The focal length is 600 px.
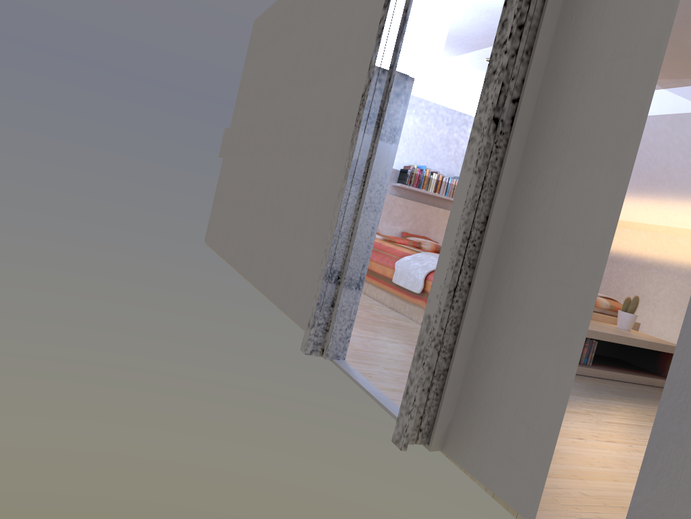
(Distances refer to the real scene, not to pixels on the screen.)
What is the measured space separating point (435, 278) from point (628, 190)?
5319 mm

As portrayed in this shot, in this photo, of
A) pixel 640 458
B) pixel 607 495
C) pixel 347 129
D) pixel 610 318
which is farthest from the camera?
pixel 610 318

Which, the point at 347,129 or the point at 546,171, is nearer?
the point at 546,171

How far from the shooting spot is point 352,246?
267 cm

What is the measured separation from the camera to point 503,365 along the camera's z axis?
174 cm

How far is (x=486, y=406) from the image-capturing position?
178 cm

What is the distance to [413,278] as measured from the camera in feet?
14.5

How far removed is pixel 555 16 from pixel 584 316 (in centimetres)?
93

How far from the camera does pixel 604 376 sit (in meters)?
3.97

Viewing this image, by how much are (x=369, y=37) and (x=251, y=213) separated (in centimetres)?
202

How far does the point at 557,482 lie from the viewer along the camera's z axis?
1.87 meters

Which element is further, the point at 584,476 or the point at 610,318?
the point at 610,318

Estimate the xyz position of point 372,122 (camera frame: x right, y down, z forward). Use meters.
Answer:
(0.12, -0.60, 2.64)

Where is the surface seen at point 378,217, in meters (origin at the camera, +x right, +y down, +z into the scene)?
(0.15, -0.19, 2.70)

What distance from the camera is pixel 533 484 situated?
1550 mm

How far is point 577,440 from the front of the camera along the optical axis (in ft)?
7.83

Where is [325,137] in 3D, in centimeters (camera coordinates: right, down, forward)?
(-12, -72, 354)

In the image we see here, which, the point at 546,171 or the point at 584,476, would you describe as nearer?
the point at 546,171

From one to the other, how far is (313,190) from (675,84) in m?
3.53

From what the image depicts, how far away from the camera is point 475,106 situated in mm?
7470

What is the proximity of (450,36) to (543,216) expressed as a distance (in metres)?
4.04

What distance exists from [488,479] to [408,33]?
184 centimetres

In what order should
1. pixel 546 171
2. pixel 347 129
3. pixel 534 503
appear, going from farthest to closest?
1. pixel 347 129
2. pixel 546 171
3. pixel 534 503
